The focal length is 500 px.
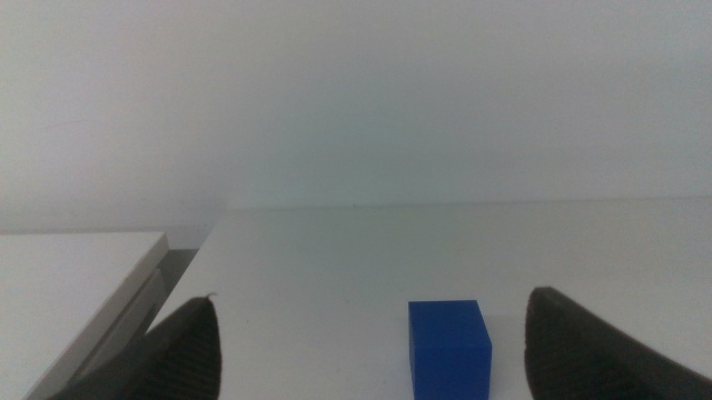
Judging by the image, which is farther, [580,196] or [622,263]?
[580,196]

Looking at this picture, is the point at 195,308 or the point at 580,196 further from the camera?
the point at 580,196

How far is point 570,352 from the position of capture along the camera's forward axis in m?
0.096

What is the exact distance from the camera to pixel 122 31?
22.51 inches

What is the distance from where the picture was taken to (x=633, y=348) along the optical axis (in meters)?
0.087

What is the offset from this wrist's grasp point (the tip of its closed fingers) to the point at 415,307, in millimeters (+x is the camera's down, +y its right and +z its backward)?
(44, 38, -235)

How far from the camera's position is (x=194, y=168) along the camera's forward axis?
2.089 feet

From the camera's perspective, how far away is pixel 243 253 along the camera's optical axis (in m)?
0.553

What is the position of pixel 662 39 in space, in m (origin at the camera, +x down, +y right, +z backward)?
(-0.175, 0.334, -0.549)

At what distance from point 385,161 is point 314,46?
0.526ft

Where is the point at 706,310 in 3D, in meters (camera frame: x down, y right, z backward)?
(0.093, 0.295, -0.423)

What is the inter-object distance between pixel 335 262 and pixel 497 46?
0.979 ft

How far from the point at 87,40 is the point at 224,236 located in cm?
27.1

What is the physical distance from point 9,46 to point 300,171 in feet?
1.196

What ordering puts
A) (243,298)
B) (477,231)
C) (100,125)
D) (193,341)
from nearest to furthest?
(193,341) < (243,298) < (477,231) < (100,125)

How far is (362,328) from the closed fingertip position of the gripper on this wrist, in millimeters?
315

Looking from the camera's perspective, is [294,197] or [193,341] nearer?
[193,341]

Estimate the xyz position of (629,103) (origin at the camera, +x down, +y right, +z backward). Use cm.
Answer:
(-11.0, 31.3, -58.0)

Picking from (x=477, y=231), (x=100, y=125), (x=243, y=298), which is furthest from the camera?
(x=100, y=125)

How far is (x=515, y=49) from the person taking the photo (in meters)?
0.561

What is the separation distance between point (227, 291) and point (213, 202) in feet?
0.657

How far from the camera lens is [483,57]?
1.857ft

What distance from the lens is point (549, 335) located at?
105mm

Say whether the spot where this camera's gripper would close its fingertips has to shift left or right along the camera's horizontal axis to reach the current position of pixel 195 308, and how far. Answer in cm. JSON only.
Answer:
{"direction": "left", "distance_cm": 3.8}

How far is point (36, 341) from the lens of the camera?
42.8 centimetres

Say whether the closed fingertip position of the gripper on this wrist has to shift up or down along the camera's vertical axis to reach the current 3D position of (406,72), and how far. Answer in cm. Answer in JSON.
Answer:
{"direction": "up", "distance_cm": 17.7}

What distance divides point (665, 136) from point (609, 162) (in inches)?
2.66
